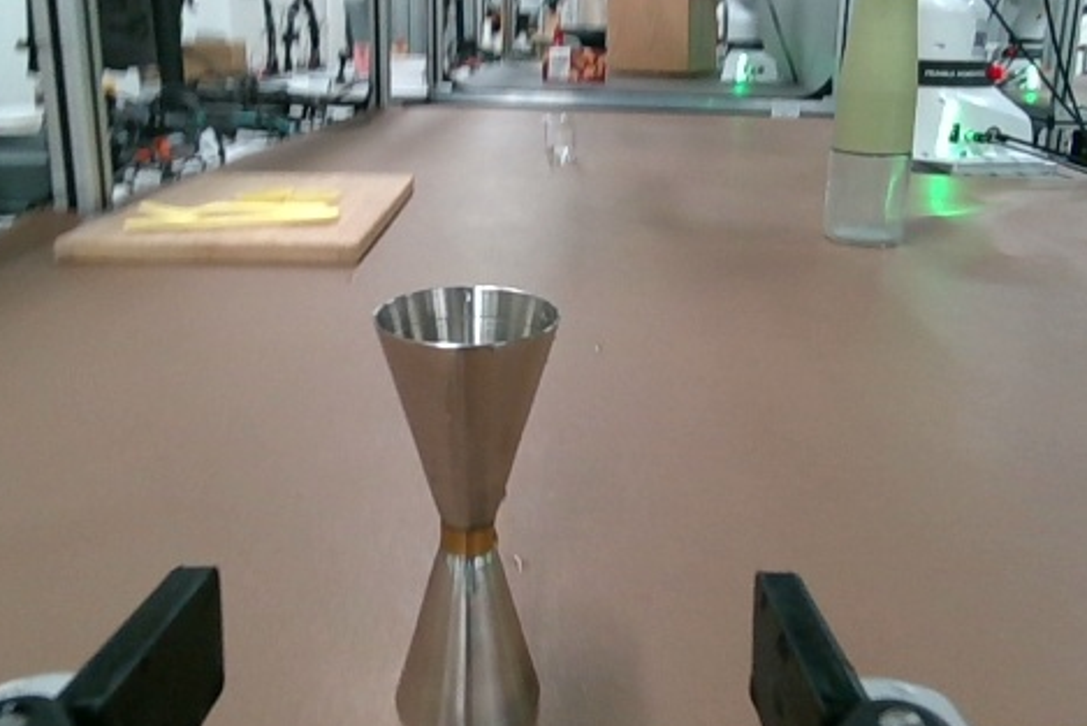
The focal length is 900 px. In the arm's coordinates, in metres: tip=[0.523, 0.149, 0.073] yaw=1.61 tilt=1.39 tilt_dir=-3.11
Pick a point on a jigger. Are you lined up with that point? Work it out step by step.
Jigger: pixel (469, 504)
Going straight down, the gripper lands: below the image
Gap right in the image ≈ -0.011 m
Gap up in the image ≈ 0.071 m
Image right, in the arm's axes = (cos(yaw), sin(yaw)) = (cos(1.61), sin(1.61)) = (-0.039, 0.999)
Image up, in the arm's axes = (-sin(yaw), cos(yaw)) = (-0.999, -0.039)
Move = gap right · image right + gap up · image up = -0.011 · (-0.039, 0.999) + 0.071 · (-0.999, -0.039) = (-0.070, -0.014) m
Goal = tip + move = (0.523, 0.149) + (-0.070, -0.014) = (0.453, 0.135) m
Length of the move = √((-0.070)² + (-0.014)²) = 0.071 m
Lined up (within 0.02 m)? 0.071 ≥ 0.02, so no
